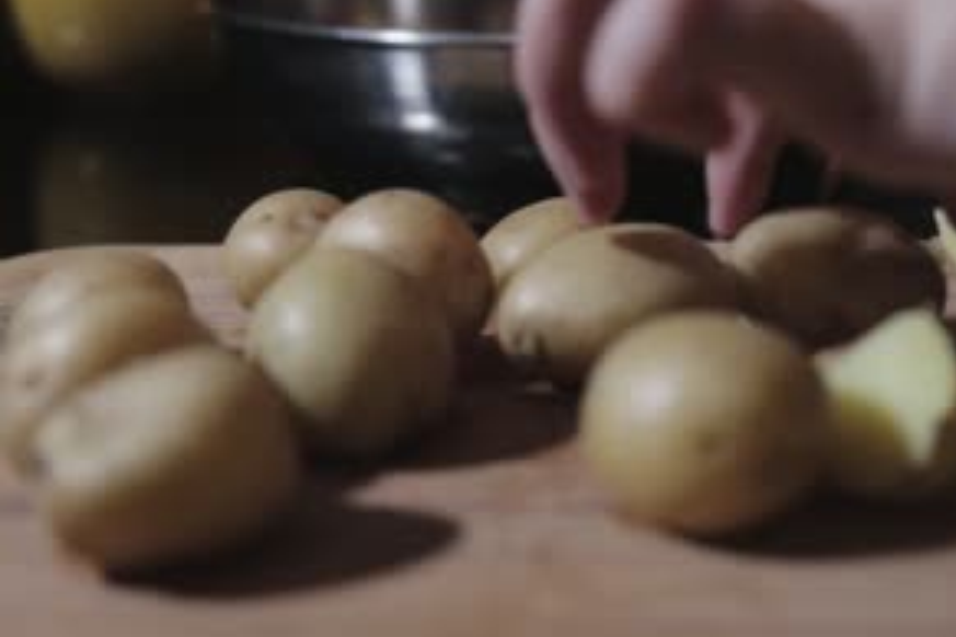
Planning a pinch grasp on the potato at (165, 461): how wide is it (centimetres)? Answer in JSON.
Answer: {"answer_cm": 5}
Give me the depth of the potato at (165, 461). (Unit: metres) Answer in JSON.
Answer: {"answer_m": 0.65}
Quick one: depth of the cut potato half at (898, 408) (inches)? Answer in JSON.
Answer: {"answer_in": 27}
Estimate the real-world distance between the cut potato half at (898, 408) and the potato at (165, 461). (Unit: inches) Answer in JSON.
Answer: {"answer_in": 7}
